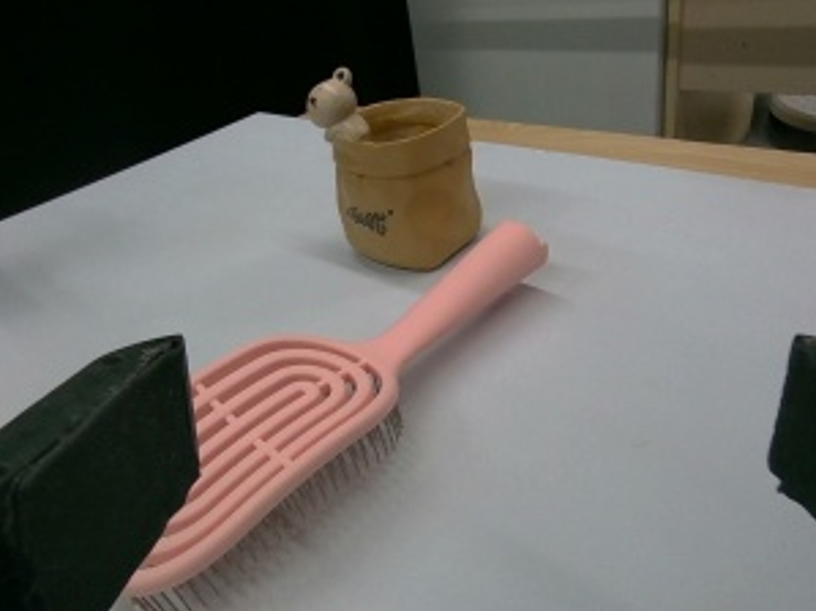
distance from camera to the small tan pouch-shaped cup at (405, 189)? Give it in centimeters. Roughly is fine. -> 31 centimeters.
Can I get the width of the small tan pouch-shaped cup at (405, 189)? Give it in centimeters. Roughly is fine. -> 7 centimeters.
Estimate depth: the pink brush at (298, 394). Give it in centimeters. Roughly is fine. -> 22 centimeters.
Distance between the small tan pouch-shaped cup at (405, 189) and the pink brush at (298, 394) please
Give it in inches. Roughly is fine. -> 5 inches.
